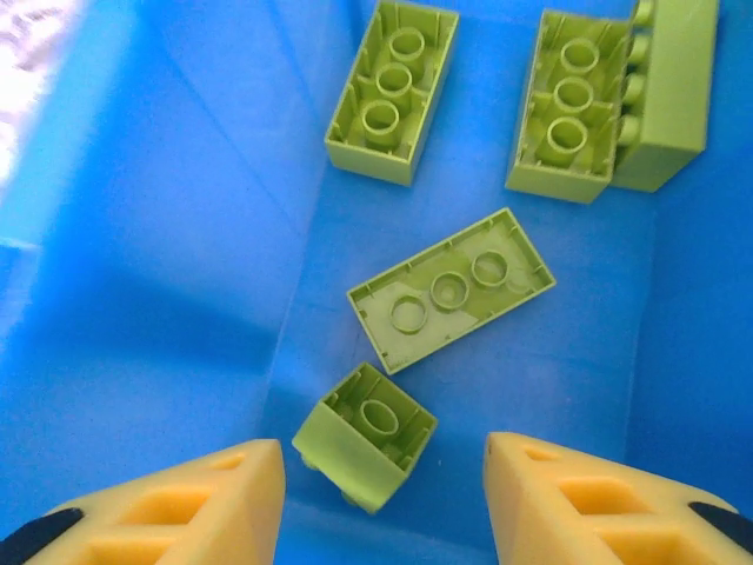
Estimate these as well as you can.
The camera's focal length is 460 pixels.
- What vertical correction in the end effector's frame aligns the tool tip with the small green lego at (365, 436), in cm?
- 2.5 cm down
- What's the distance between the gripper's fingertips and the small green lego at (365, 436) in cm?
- 4.1 cm
